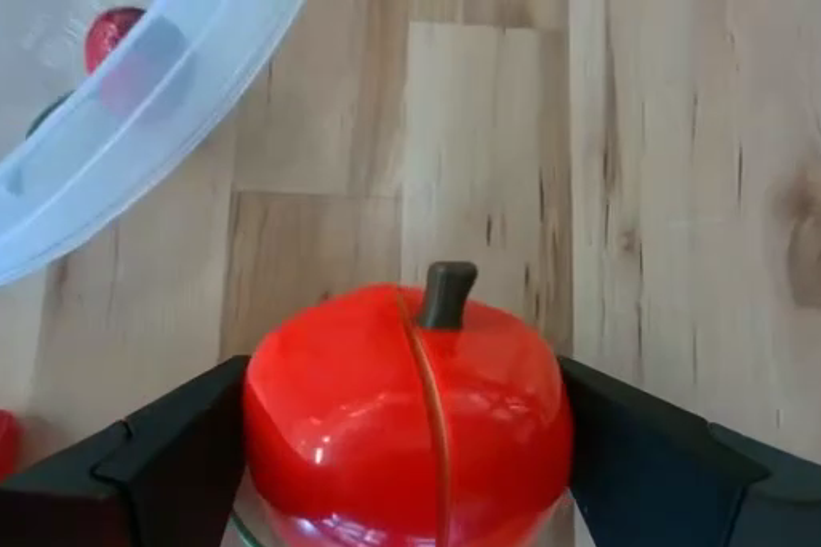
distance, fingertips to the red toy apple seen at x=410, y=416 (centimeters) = 3
